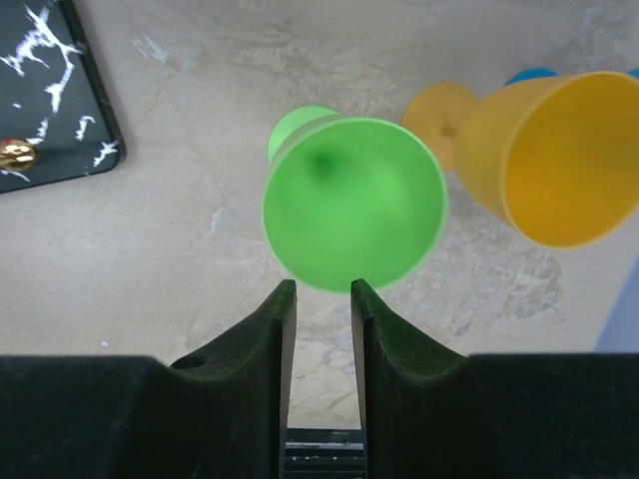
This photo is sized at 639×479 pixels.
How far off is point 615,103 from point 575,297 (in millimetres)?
298

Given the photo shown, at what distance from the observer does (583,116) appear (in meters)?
0.212

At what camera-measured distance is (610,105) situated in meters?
0.192

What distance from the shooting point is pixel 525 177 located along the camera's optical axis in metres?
0.250

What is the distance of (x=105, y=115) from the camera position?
0.276 meters

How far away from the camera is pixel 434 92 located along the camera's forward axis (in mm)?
319

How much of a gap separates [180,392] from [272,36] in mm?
301

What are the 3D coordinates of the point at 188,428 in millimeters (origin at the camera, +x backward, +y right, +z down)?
(-44, -16, 21)

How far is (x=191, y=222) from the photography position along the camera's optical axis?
0.331 meters

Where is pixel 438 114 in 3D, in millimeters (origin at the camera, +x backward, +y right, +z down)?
(-324, 94, -108)

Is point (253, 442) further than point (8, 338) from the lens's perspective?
No

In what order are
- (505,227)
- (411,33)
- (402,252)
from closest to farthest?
(402,252) < (411,33) < (505,227)

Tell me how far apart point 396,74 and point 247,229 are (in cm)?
17.7

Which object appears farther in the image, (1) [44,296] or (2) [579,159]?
(1) [44,296]

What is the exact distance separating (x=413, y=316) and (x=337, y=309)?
0.264 feet

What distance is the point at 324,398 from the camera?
42.4 centimetres

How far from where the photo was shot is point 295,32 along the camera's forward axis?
29.0cm
